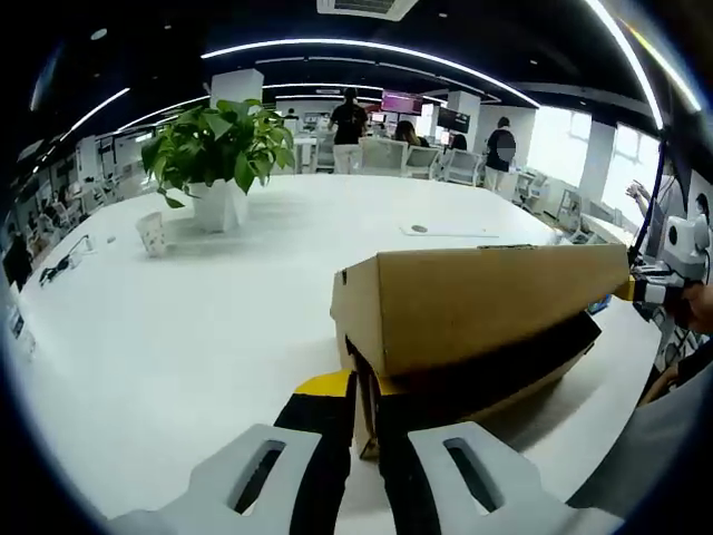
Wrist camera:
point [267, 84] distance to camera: 4.68 m
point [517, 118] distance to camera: 4.19 m
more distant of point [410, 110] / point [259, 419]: Point [410, 110]
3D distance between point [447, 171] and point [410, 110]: 1.05 m
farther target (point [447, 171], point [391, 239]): Point [447, 171]
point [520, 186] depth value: 3.65 m
